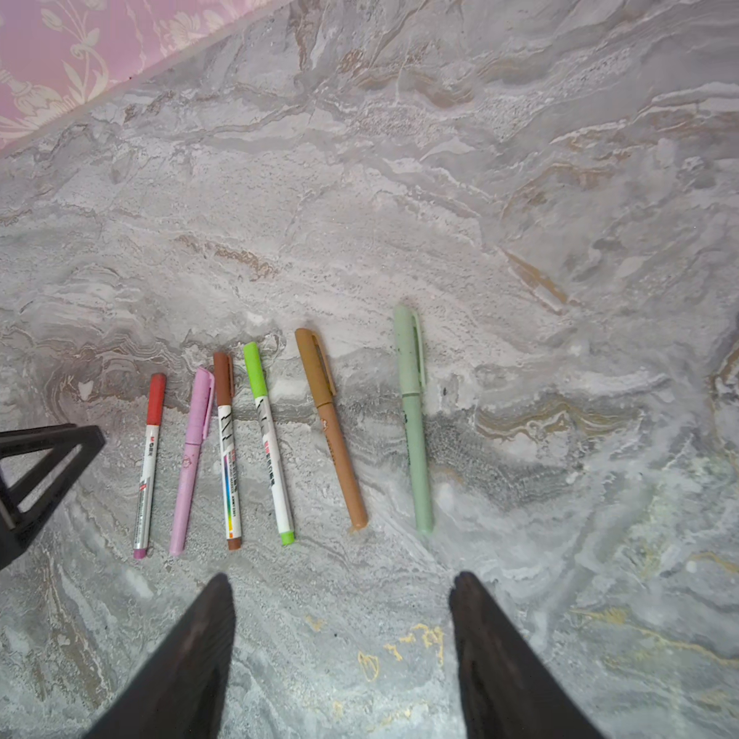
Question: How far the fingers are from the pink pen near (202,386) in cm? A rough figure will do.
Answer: My estimate: 27 centimeters.

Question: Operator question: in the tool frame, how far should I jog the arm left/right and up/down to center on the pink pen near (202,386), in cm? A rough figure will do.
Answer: The in-plane displacement from the gripper axis to the pink pen near (202,386) amounts to 11 centimeters to the left and 8 centimeters down.

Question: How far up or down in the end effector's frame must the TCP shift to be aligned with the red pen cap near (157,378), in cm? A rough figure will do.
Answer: For the arm to point straight at the red pen cap near (157,378), its up/down shift in the gripper's own frame is 9 centimeters down.

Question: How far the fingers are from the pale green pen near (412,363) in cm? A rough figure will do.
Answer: My estimate: 19 centimeters.

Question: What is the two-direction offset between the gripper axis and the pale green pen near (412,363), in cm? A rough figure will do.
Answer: Move 5 centimeters to the right and 3 centimeters down.

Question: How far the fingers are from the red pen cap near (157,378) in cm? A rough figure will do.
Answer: My estimate: 31 centimeters.

